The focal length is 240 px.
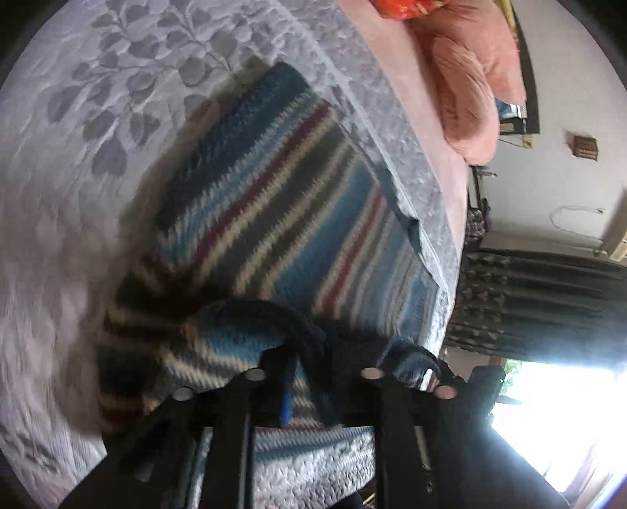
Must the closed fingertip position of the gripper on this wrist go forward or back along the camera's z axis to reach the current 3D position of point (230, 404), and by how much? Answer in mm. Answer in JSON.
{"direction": "back", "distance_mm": 69}

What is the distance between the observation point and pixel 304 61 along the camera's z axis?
0.17 meters

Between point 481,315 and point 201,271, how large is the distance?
2.59 metres

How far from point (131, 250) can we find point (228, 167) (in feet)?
0.24

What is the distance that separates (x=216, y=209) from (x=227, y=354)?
8.4 centimetres

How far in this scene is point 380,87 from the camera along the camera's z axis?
0.28 metres

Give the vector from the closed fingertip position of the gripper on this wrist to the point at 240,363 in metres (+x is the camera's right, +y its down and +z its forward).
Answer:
(-0.045, 0.026, 0.006)

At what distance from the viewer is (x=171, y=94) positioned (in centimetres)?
9.9

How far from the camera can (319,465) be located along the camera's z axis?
0.25 meters

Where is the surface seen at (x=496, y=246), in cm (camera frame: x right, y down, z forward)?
(205.7, -21.7, 209.6)

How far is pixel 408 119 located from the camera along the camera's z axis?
358mm

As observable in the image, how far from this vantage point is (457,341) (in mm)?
1994

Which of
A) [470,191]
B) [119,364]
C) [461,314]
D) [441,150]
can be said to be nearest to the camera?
[119,364]

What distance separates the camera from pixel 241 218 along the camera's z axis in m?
0.14

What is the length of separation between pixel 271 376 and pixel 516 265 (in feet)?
9.24

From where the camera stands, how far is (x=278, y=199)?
0.511ft

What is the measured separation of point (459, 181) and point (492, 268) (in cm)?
194.1

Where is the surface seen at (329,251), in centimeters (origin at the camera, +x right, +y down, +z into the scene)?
(1.4, -1.2, 19.7)

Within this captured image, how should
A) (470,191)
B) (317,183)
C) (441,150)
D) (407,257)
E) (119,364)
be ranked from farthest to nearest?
(470,191) → (441,150) → (407,257) → (317,183) → (119,364)

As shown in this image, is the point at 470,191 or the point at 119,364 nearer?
the point at 119,364

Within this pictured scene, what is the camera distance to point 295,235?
0.17 meters

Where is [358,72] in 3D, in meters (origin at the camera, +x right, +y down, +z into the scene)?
(0.060, -0.252, 0.233)

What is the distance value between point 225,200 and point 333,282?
4.54 inches

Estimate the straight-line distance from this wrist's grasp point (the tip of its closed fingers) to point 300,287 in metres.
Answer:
0.05

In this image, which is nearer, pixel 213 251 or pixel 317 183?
pixel 213 251

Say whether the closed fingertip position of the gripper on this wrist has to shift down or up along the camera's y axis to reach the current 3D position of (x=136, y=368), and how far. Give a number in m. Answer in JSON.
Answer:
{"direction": "down", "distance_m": 0.024}

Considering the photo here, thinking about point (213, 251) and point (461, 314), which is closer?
point (213, 251)
